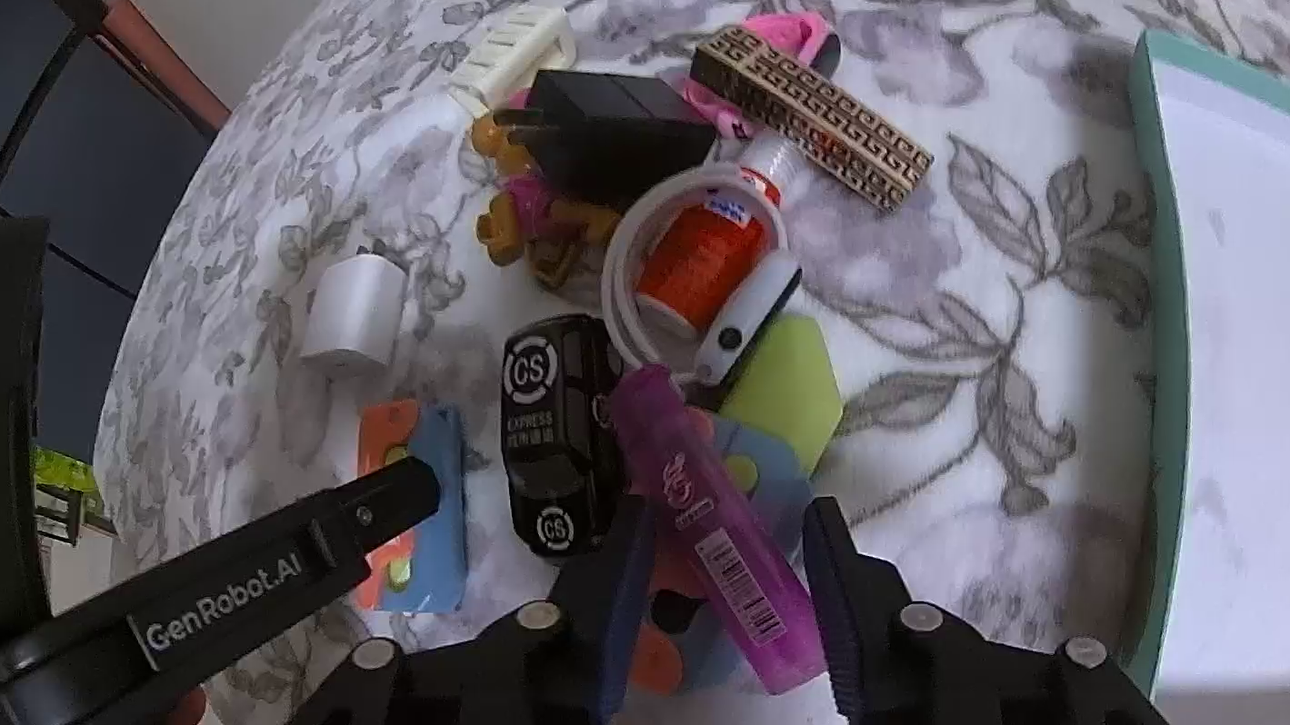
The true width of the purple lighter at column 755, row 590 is 1.8 centimeters.
